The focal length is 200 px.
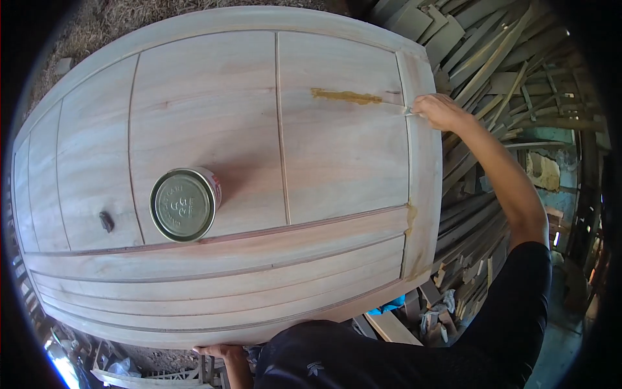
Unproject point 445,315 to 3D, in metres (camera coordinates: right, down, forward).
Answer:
(1.308, 1.147, 1.411)

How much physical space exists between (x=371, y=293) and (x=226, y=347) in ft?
1.492

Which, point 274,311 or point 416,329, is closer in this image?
point 274,311

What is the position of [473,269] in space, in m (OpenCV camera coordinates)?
(1.532, 0.662, 1.363)

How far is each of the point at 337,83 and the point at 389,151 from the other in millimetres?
213

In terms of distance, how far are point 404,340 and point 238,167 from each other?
1923 mm

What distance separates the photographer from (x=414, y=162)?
0.509m

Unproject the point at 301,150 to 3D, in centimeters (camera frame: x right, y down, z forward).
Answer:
(-2.6, -10.3, 39.7)

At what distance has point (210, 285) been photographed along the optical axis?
38.1 cm

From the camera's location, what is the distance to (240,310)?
41.6cm

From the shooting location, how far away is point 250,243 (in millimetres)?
394

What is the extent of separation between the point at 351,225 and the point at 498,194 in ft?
1.106

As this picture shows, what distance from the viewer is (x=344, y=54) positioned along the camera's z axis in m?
0.389

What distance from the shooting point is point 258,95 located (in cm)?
34.5

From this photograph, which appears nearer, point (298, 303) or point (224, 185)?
point (224, 185)

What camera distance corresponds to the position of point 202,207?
0.820 feet

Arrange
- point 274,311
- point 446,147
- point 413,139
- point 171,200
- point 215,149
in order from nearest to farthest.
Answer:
point 171,200 → point 215,149 → point 274,311 → point 413,139 → point 446,147

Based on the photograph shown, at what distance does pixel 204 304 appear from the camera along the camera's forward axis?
382mm

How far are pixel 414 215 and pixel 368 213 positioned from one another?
17.4 centimetres

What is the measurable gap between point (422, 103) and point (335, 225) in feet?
1.140

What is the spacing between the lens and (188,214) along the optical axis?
0.795 feet

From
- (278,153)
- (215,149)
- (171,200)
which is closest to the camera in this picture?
(171,200)
